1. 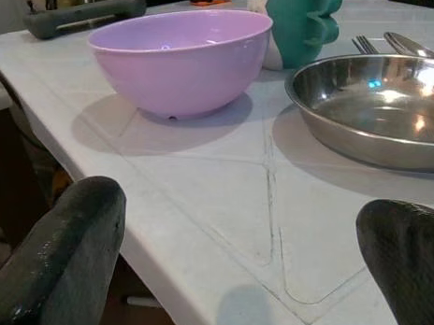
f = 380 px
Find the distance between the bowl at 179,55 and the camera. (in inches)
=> 9.7 inches
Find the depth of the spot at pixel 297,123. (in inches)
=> 11.3 inches
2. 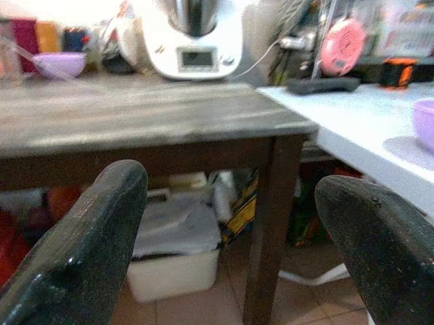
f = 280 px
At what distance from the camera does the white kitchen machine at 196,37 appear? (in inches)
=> 31.9 inches
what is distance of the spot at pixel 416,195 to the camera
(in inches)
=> 13.1 inches
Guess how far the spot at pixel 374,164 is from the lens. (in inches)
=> 15.5 inches
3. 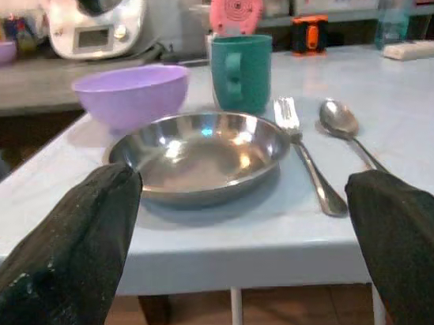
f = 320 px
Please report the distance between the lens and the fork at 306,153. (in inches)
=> 12.0 inches
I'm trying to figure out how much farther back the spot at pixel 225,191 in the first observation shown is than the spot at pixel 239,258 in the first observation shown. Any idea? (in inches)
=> 1.9 inches
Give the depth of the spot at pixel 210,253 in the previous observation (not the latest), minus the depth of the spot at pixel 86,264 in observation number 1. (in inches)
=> 32.4 inches
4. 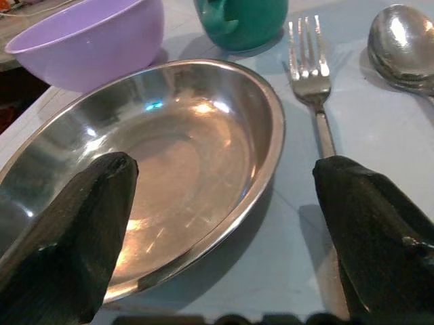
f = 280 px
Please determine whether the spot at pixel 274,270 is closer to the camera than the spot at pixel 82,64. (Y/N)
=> Y
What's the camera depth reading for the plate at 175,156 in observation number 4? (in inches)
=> 7.0 inches
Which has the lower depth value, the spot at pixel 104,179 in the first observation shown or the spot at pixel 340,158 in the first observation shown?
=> the spot at pixel 104,179 in the first observation shown
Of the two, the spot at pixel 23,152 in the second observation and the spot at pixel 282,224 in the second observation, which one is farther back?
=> the spot at pixel 282,224 in the second observation
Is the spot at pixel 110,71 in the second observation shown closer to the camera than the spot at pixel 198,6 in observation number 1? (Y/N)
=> N
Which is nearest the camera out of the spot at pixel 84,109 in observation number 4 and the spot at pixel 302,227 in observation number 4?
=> the spot at pixel 302,227 in observation number 4
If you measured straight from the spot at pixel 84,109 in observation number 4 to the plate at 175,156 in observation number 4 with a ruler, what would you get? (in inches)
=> 3.1 inches
